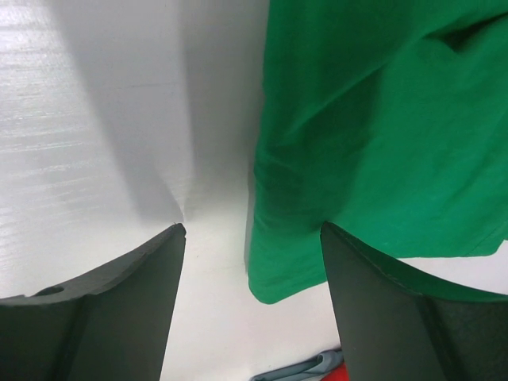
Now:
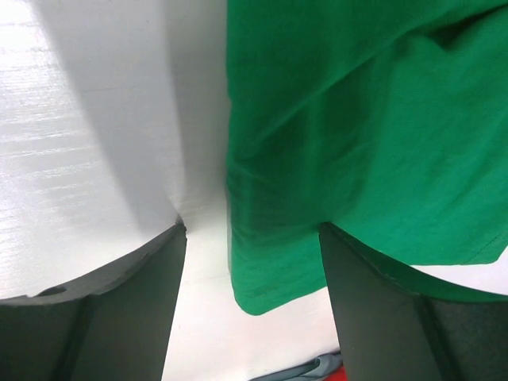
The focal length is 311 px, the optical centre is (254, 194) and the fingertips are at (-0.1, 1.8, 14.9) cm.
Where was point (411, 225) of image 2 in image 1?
[417, 218]
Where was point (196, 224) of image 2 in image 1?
[200, 218]
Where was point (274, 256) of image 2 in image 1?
[292, 247]
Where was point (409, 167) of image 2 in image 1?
[418, 160]
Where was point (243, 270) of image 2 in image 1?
[261, 259]
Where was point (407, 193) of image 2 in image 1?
[415, 184]
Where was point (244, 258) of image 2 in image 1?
[264, 247]
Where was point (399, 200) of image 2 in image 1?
[408, 190]
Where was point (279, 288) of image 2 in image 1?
[294, 278]
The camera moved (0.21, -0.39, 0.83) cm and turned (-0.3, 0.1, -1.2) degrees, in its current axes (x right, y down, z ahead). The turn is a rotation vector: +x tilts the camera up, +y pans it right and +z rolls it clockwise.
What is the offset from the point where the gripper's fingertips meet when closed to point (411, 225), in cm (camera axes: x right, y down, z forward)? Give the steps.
Same point in image 1: (417, 218)
Lens distortion: small
Corrected for the turn = (417, 218) rotated by (0.3, -0.1, 1.2) degrees = (416, 220)
Disparity in x = 416 - 411 = 5 px, too small to triangulate
Depth by eye: about 17.2 cm
Right of the camera = (x - centre x) * depth / focal length = (411 - 254) * 17.2 / 311 = 8.7 cm
Down from the camera = (y - centre y) * depth / focal length = (225 - 194) * 17.2 / 311 = 1.7 cm
From the fingertips = (right, down, depth) - fingertips = (8.7, 1.7, 17.2) - (-0.1, 1.8, 14.9) = (8.8, -0.1, 2.3) cm
Would the fingertips close on that exact spot? no
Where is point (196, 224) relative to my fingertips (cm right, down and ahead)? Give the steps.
Same point in image 1: (200, 218)
Lens distortion: small, but the parallax is too slight for a reliable depth
Depth by eye: about 15.1 cm
Right of the camera = (x - centre x) * depth / focal length = (196 - 254) * 15.1 / 311 = -2.8 cm
Down from the camera = (y - centre y) * depth / focal length = (224 - 194) * 15.1 / 311 = 1.5 cm
From the fingertips = (right, down, depth) - fingertips = (-2.8, 1.5, 15.1) - (-0.1, 1.8, 14.9) = (-2.7, -0.3, 0.2) cm
Would the fingertips close on that exact spot? maybe
